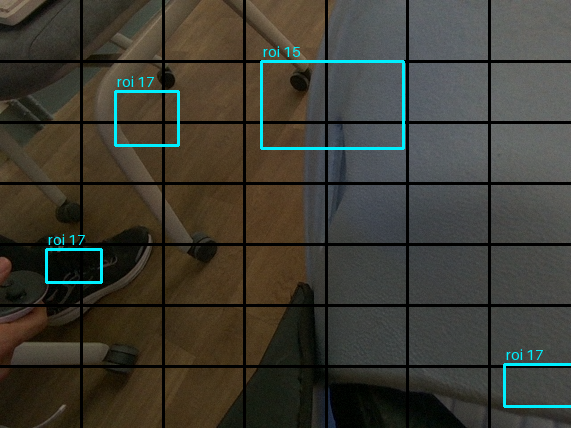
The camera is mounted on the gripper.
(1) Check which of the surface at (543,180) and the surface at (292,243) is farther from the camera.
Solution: The surface at (292,243)
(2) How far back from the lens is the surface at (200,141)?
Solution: 93.0 cm
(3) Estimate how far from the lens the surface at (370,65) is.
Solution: 7.8 cm
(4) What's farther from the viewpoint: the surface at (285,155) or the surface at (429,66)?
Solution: The surface at (285,155)
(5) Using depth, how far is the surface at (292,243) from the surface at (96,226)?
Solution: 53.8 cm
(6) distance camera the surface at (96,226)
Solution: 89.6 cm
